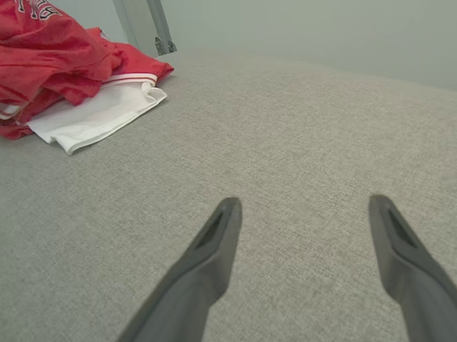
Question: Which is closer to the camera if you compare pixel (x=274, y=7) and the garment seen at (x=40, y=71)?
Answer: the garment seen at (x=40, y=71)

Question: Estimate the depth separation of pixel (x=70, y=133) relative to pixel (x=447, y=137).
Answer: ~115 mm

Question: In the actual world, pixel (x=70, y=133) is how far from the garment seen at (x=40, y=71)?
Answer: ~62 mm

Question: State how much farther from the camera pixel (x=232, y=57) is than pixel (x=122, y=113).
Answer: ~130 mm

